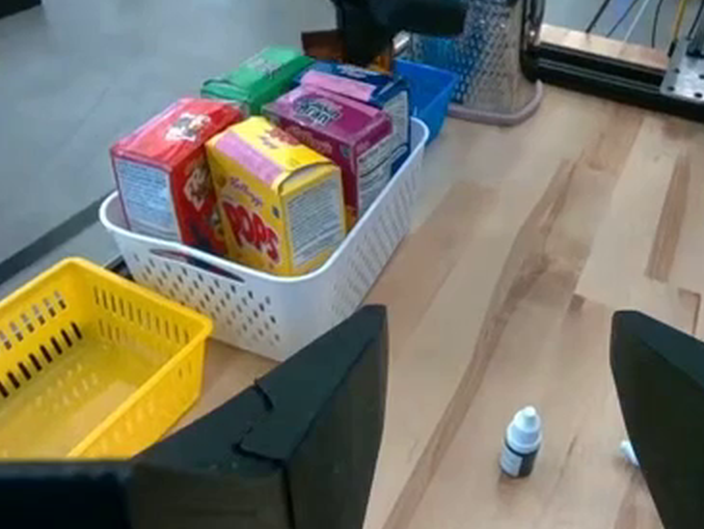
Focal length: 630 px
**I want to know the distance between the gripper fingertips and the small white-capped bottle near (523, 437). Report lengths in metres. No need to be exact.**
0.23

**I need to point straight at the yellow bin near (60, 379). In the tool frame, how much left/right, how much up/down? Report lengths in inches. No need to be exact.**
left: 9 / down: 6

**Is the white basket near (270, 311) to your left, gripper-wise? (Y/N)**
Y.

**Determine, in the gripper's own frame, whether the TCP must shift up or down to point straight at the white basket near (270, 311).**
down

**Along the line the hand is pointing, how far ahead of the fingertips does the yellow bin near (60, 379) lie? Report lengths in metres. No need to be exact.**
0.22

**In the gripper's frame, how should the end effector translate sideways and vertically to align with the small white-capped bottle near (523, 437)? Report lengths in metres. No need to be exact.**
right: 0.03 / down: 0.16

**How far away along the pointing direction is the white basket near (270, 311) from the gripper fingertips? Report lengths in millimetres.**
212

